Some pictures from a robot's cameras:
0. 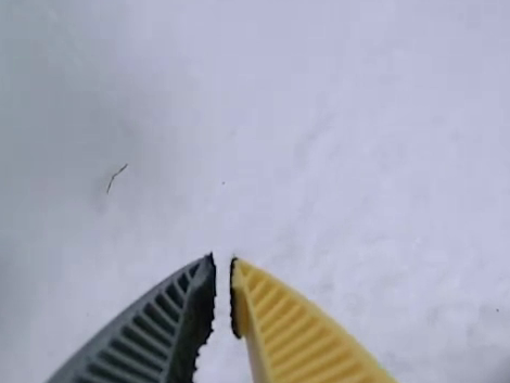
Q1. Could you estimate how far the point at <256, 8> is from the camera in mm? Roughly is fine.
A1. about 246 mm

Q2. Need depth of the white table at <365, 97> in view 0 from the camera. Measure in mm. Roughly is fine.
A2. about 242 mm

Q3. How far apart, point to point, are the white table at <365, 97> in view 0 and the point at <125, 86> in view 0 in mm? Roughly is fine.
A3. about 116 mm

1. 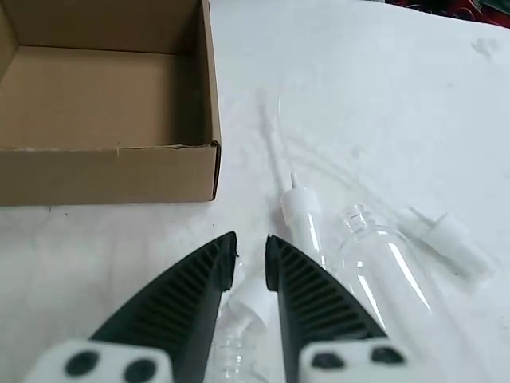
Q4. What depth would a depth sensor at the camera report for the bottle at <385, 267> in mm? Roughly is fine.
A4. about 212 mm

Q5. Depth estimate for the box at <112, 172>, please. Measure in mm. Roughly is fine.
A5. about 183 mm

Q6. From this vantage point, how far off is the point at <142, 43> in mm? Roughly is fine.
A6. about 286 mm

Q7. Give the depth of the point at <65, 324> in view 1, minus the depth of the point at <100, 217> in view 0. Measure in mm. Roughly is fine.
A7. -41 mm

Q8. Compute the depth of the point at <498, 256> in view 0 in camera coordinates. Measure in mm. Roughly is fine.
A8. about 230 mm

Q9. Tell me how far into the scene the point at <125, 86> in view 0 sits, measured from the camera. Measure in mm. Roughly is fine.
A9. about 229 mm

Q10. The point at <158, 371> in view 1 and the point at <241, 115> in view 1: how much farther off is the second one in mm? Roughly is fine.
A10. about 201 mm

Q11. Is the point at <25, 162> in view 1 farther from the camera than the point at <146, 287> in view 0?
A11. no

